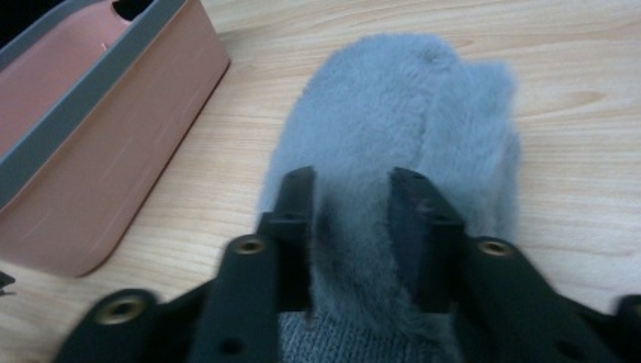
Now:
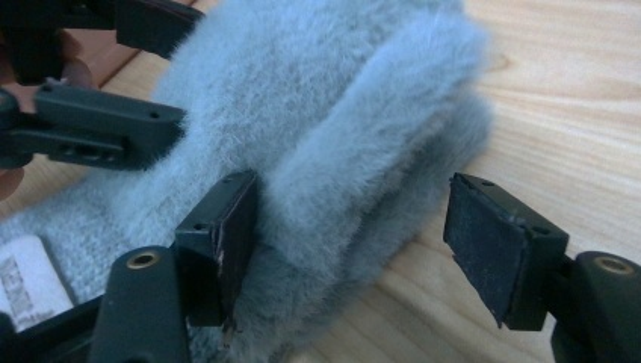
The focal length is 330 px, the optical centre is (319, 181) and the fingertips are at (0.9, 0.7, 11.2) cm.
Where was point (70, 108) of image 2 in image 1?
[293, 225]
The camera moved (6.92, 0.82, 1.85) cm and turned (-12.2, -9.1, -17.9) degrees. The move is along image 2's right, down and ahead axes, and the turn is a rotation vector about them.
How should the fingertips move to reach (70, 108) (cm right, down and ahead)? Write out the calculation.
Same point in image 1: (293, 225)
Lens distortion: small
Corrected for the turn = (293, 225) rotated by (12.2, 9.1, 17.9) degrees = (344, 153)
Shift in x = 344 - 70 = 274 px
Pixels from centre = 344 - 319 = 25 px
Depth = (focal length · move right - pixels from centre · move ahead) / shift = (330 · 6.92 - 25 · 1.85) / 274 = (2283.6 - 46.25) / 274 = 2237.35 / 274 = 8.2 cm
Right of the camera = (x - centre x) · depth / focal length = (70 - 319) · 8.2 / 330 = -6.2 cm
Down from the camera = (y - centre y) · depth / focal length = (108 - 181) · 8.2 / 330 = -1.8 cm
From the fingertips = (right, down, depth) - fingertips = (-6.2, -1.8, 8.2) - (0.9, 0.7, 11.2) = (-7.1, -2.5, -3.0) cm
Between the fingers? no
